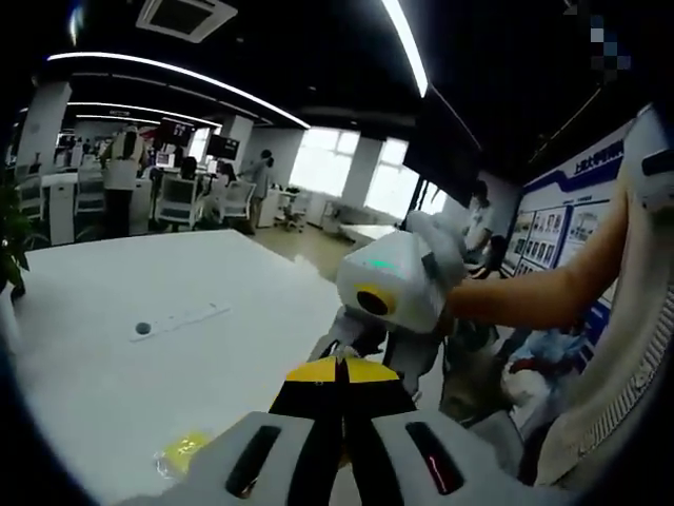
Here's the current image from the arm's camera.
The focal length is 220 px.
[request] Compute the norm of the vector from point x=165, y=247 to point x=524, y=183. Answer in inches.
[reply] 204.3 inches.
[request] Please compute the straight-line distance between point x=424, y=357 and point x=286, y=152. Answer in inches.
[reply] 248.2 inches.
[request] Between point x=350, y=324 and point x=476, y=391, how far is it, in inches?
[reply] 65.2 inches.
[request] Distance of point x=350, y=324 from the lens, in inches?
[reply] 6.8 inches.
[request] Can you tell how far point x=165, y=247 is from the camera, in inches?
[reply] 27.1 inches.
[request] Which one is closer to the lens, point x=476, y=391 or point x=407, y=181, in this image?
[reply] Point x=476, y=391.
